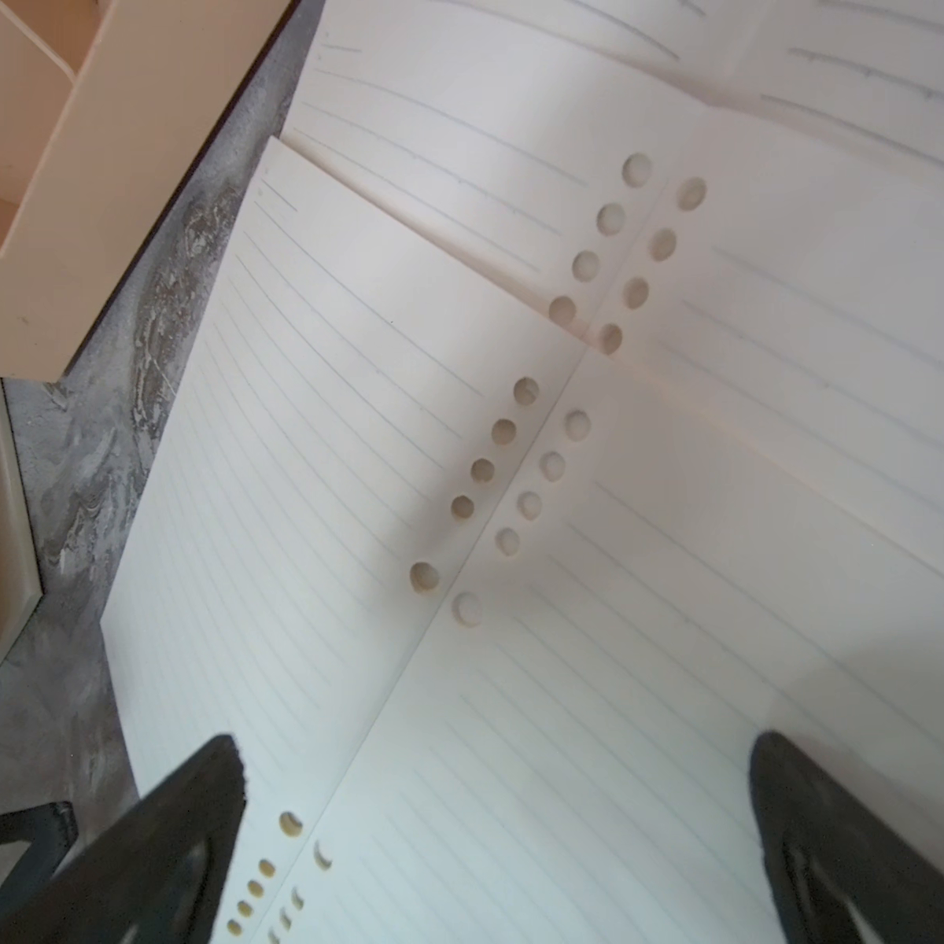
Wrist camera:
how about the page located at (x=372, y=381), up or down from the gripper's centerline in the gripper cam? up
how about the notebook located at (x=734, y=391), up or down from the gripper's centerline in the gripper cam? up
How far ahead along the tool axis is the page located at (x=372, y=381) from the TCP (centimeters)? 7.4 centimeters
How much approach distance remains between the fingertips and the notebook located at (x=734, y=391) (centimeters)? 3.9 centimeters
